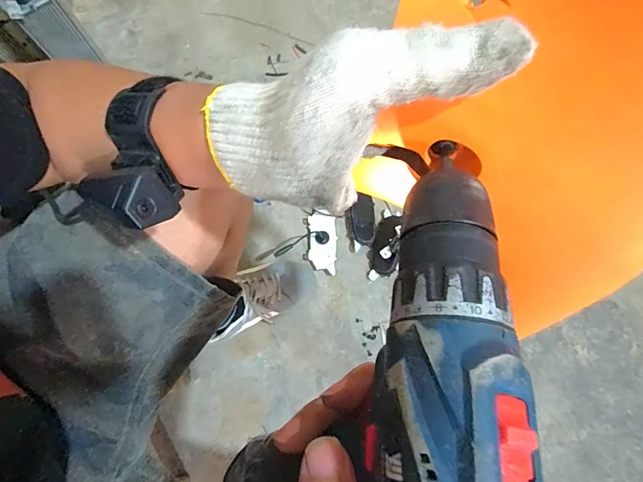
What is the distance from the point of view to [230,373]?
743 millimetres

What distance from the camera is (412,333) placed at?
132mm

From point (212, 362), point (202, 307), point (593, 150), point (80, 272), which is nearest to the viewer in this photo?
point (593, 150)

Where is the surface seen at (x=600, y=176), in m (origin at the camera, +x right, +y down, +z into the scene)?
(0.113, -0.026, 0.152)

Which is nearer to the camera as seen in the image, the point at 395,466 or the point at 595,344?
the point at 395,466

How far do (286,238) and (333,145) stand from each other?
0.643m

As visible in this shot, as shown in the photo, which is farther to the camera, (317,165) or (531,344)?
(531,344)

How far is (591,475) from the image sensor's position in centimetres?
70.2

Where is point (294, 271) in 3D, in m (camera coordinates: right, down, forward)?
(-0.054, 0.060, 0.748)

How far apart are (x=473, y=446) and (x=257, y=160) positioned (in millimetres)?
153

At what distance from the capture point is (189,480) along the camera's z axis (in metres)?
0.671

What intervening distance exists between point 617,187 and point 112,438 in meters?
0.445

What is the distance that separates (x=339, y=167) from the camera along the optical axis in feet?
0.614

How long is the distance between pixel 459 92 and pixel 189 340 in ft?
1.305

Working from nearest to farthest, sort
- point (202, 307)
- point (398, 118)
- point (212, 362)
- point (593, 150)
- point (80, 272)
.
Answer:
1. point (593, 150)
2. point (398, 118)
3. point (80, 272)
4. point (202, 307)
5. point (212, 362)

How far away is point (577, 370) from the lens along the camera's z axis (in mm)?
738

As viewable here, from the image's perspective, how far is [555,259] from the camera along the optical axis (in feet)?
0.583

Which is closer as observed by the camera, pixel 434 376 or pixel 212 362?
pixel 434 376

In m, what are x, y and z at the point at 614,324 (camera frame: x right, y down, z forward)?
(0.590, 0.168, 0.758)

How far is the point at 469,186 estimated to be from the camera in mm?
156

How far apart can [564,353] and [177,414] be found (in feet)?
2.509

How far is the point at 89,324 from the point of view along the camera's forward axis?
1.111 feet
